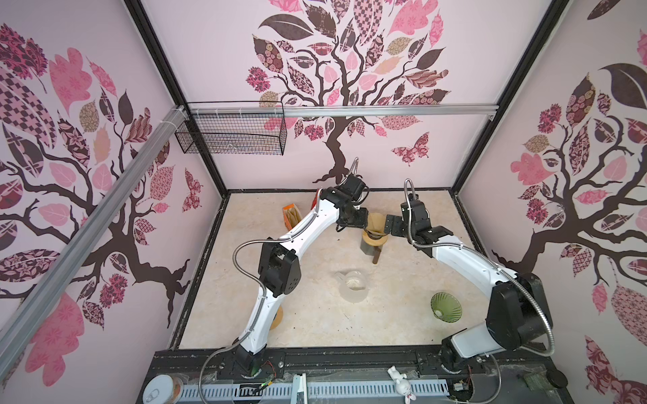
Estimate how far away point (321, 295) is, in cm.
89.6
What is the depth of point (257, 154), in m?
0.899
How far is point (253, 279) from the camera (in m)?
0.574
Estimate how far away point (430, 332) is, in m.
0.822
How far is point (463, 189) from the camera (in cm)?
123.9
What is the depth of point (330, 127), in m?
1.030
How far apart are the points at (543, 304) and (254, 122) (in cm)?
99.4
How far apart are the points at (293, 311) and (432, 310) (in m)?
0.467
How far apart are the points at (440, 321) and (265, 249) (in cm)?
59.6
